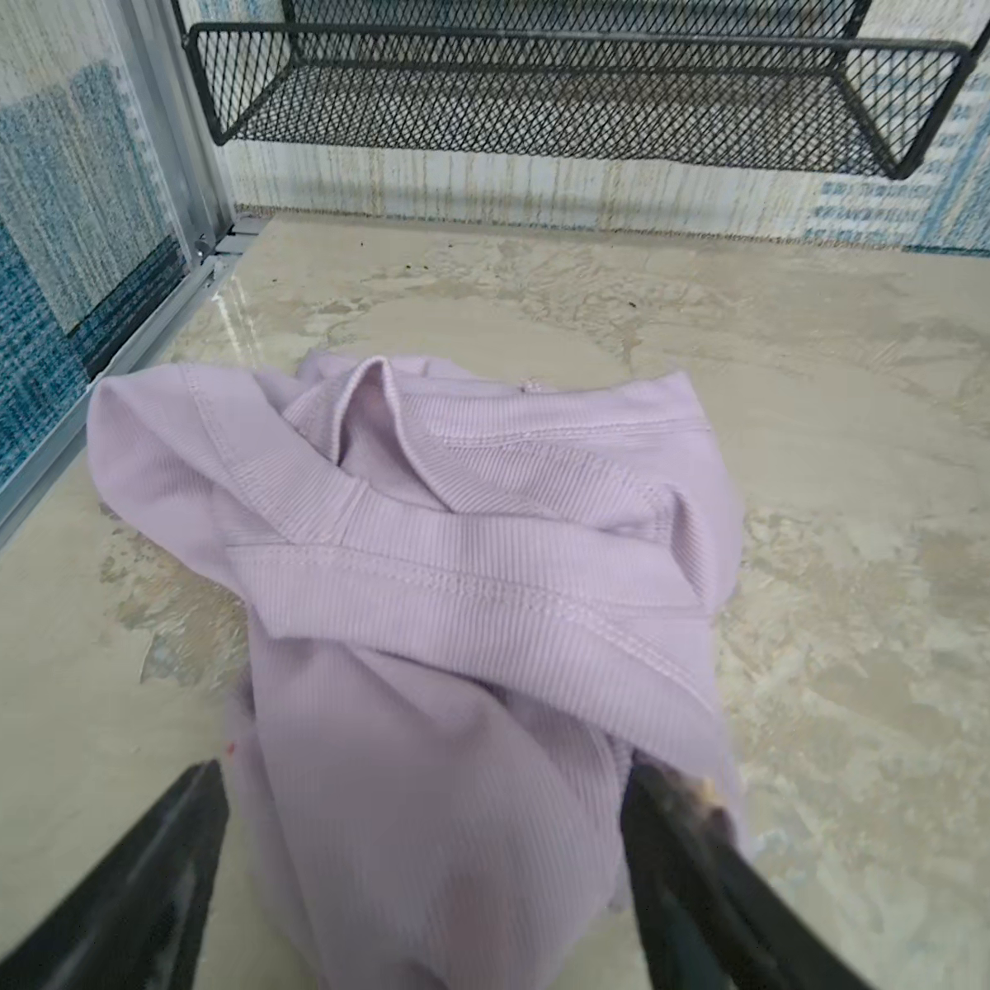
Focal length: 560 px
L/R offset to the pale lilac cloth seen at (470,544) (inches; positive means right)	0.6
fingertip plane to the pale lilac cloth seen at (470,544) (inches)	2.7
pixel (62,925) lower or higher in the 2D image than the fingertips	lower
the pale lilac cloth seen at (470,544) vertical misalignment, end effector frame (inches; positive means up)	0.1
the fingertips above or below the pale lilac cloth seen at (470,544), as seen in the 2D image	below
